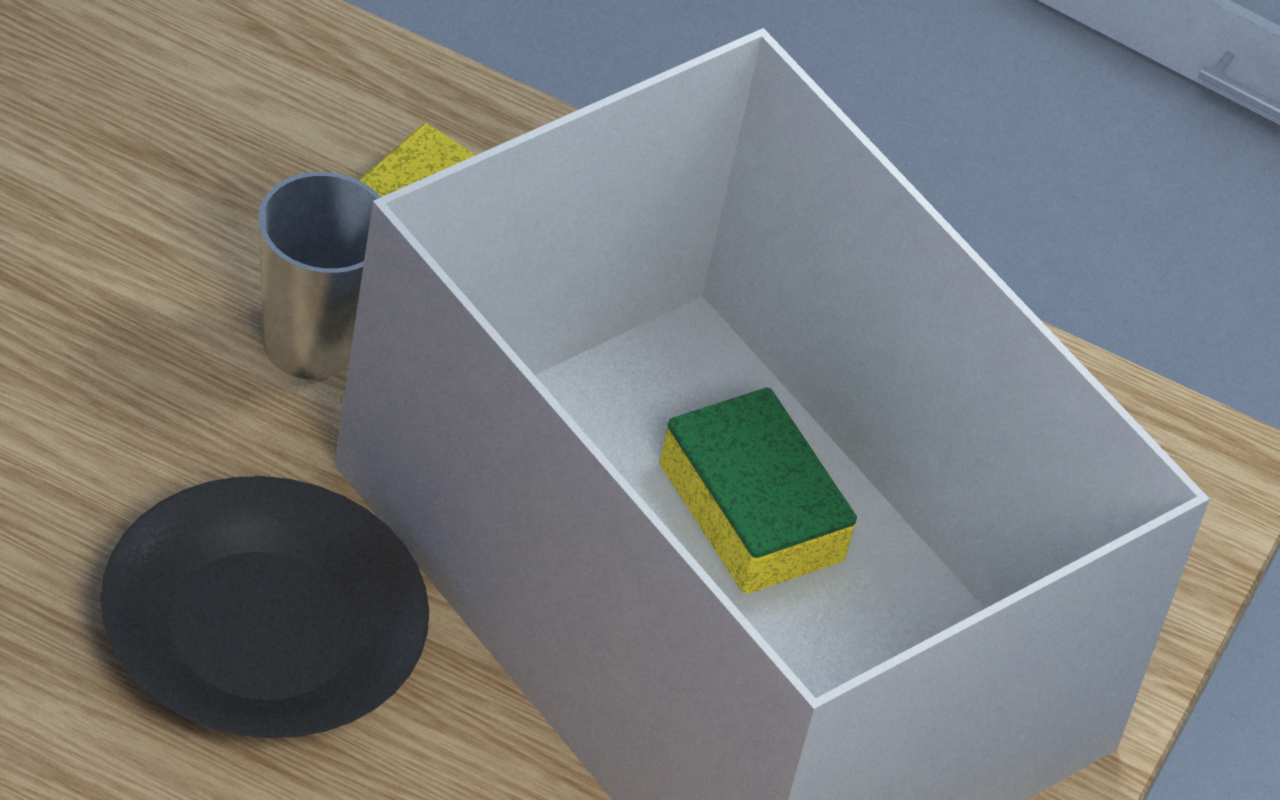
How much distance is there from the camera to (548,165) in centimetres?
260.6

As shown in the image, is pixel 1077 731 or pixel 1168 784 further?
pixel 1168 784

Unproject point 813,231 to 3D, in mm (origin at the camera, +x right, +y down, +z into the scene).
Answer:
(96, -93, 2685)

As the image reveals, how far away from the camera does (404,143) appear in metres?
2.815

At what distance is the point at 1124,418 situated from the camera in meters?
2.508

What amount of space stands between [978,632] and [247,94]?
2.207 feet

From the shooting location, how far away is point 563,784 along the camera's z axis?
2581mm

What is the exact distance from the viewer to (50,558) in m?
2.629

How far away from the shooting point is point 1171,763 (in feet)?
11.218

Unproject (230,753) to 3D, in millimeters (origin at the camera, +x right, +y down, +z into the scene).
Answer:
(-216, 187, 2563)

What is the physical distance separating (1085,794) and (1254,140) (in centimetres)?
129.6

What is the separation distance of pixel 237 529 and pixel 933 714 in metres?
0.425

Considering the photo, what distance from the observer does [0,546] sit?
2629mm

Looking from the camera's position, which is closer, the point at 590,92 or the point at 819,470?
the point at 819,470

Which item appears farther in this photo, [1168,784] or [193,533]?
[1168,784]

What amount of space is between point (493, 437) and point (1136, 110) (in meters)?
1.408

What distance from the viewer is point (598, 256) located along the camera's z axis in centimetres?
270.8
